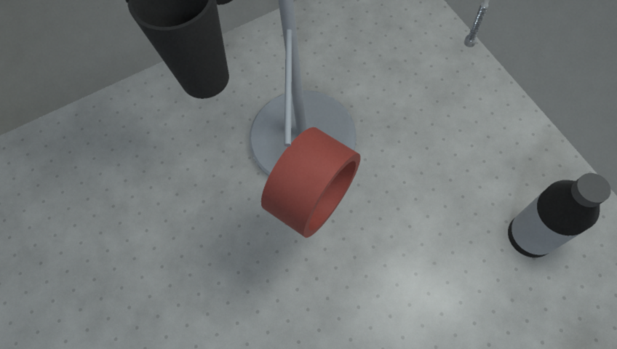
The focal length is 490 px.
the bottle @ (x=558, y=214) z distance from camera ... 48.6 cm
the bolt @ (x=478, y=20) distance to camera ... 37.5 cm
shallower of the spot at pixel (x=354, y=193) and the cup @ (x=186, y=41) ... The cup @ (x=186, y=41)
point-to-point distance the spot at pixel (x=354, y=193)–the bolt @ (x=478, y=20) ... 30.5 cm
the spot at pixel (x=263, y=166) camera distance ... 64.0 cm
